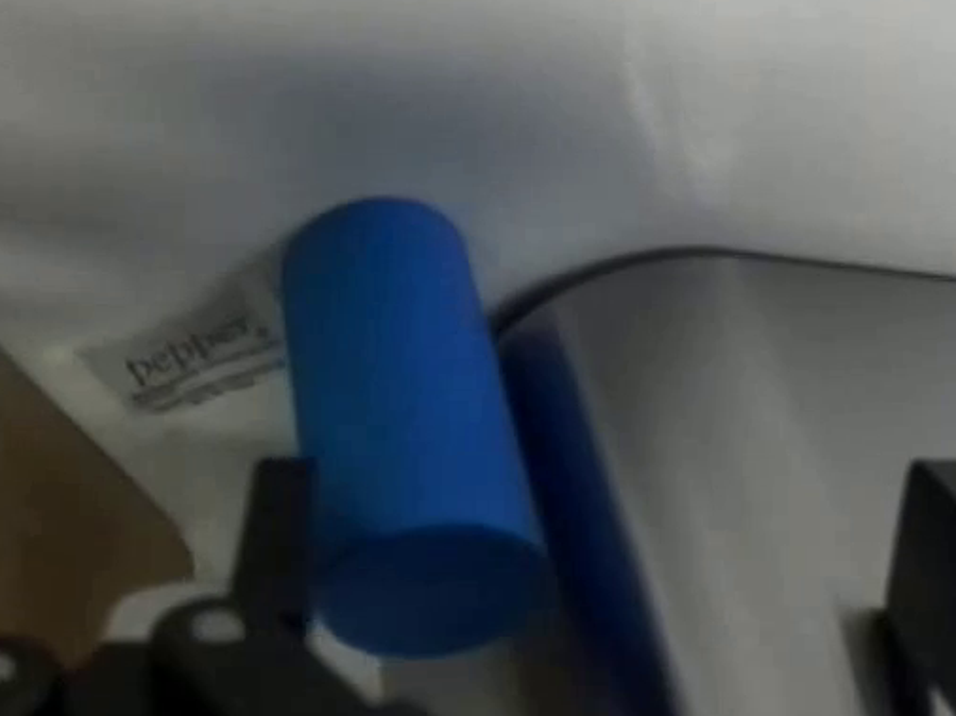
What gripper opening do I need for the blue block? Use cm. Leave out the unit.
2.7
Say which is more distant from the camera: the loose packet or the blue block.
loose packet
